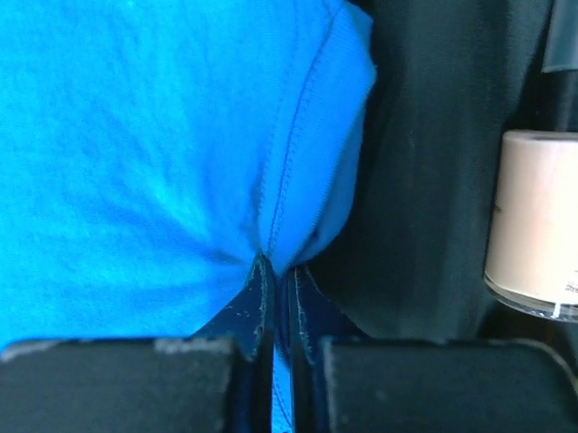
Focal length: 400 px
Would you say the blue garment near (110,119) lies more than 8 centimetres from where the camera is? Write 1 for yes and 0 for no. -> 1
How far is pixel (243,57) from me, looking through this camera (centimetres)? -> I'd say 11.6 centimetres.
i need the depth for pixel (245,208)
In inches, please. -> It's about 5.2 inches away.
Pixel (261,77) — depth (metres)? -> Close to 0.118 metres.
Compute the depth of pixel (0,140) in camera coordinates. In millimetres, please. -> I'd estimate 123 millimetres.
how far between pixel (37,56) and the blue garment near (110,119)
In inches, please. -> Around 1.0 inches.
